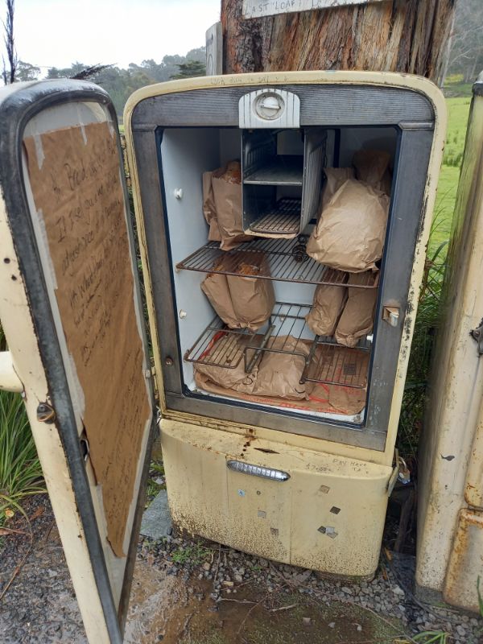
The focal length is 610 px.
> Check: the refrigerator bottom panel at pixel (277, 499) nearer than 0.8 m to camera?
nope
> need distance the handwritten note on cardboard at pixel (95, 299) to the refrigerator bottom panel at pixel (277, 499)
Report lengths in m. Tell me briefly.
roughly 0.76 m
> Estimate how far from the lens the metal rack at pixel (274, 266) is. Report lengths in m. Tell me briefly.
Looks like 1.82 m.
